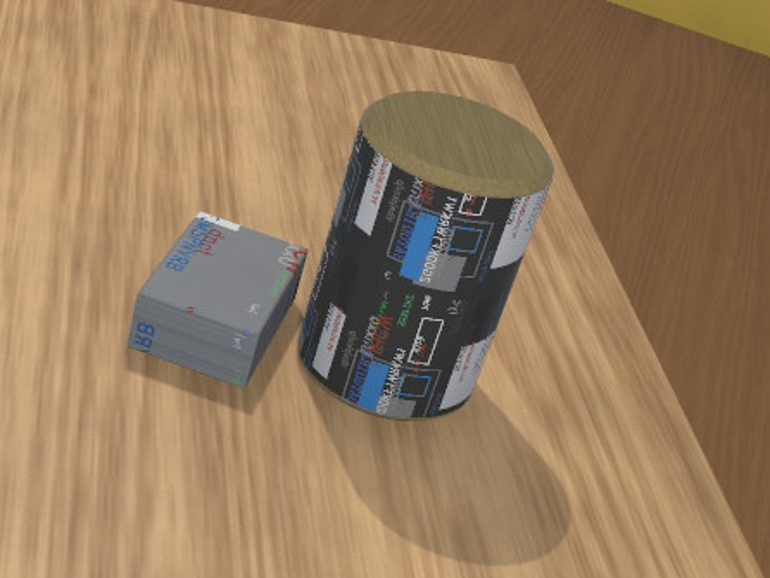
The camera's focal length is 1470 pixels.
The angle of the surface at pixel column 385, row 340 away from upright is 0 degrees.
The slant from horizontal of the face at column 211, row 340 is 90 degrees.
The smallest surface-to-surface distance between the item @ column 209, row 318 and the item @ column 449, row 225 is 0.9 cm.
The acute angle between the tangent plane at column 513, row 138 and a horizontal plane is 0 degrees.
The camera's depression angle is 31 degrees.
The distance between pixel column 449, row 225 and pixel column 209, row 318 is 9.9 cm.
